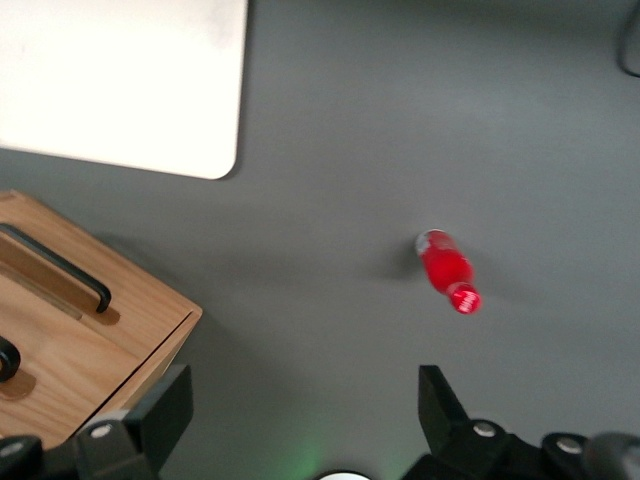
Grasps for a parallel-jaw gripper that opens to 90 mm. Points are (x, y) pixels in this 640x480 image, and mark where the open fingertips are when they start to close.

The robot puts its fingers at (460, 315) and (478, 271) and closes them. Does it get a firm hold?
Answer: Yes

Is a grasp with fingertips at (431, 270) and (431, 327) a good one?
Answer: No

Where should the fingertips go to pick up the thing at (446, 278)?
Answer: [[429, 298], [487, 277]]

